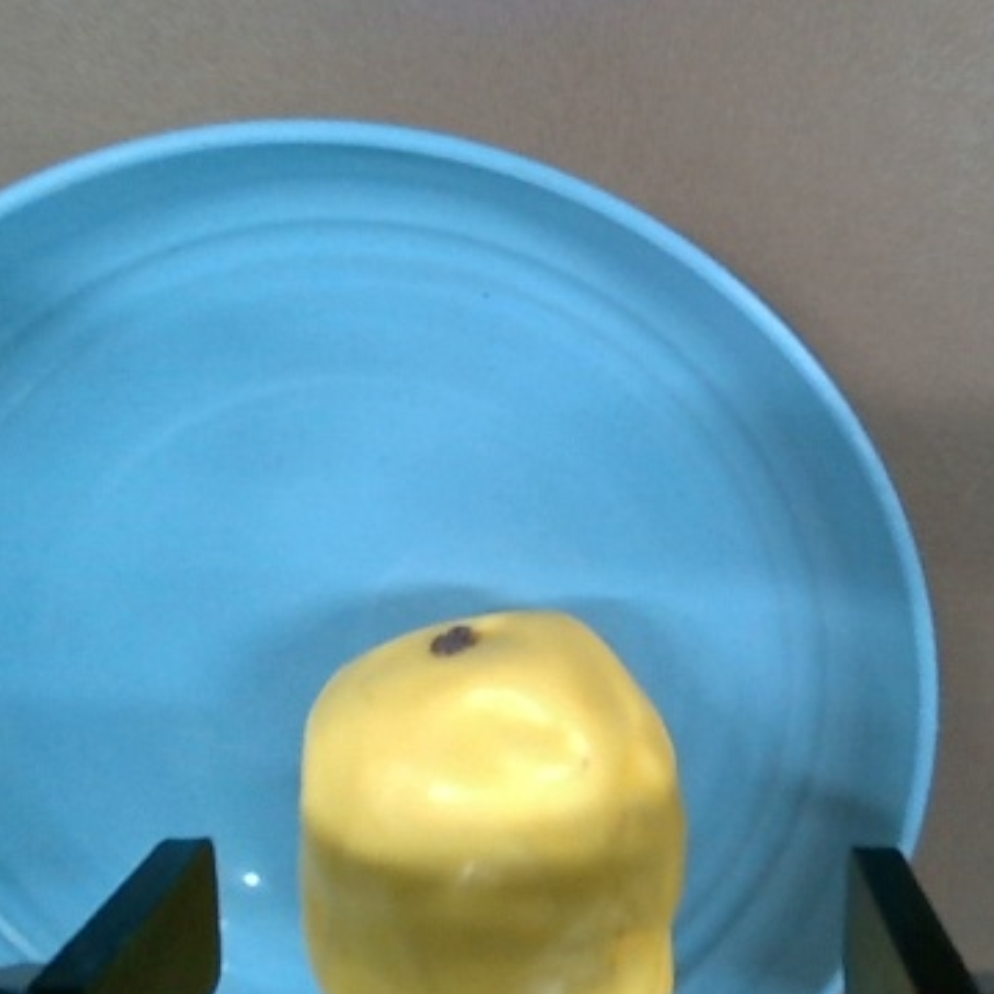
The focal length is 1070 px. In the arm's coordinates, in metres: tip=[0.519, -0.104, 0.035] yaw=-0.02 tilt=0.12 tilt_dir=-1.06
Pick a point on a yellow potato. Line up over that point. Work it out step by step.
Yellow potato: at (498, 860)
Going straight down, the gripper lands at: (541, 870)
Error right in the picture ≈ -0.006 m
Error up in the picture ≈ 0.005 m
Picture right, in the arm's axes = (cos(yaw), sin(yaw)) = (cos(-0.02), sin(-0.02)) = (1.000, -0.020)
Picture up, in the arm's axes = (-sin(yaw), cos(yaw)) = (0.020, 1.000)
Move = error right × picture right + error up × picture up = -0.006 × (1.000, -0.020) + 0.005 × (0.020, 1.000) = (-0.006, 0.005) m
Target = tip + move = (0.519, -0.104) + (-0.006, 0.005) = (0.513, -0.099) m
Distance to move = √((-0.006)² + 0.005²) = 0.008 m
Already lined up (within 0.02 m)? 0.008 < 0.02, so yes
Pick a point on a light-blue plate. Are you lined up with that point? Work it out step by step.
Light-blue plate: at (56, 451)
Going straight down, the gripper lands at: (541, 870)
Error right in the picture ≈ -0.081 m
Error up in the picture ≈ 0.059 m
Picture right, in the arm's axes = (cos(yaw), sin(yaw)) = (cos(-0.02), sin(-0.02)) = (1.000, -0.020)
Picture up, in the arm's axes = (-sin(yaw), cos(yaw)) = (0.020, 1.000)
Move = error right × picture right + error up × picture up = -0.081 × (1.000, -0.020) + 0.059 × (0.020, 1.000) = (-0.080, 0.061) m
Target = tip + move = (0.519, -0.104) + (-0.080, 0.061) = (0.439, -0.043) m
Distance to move = √((-0.080)² + 0.061²) = 0.101 m
Lined up (within 0.02 m)? 0.101 ≥ 0.02, so no
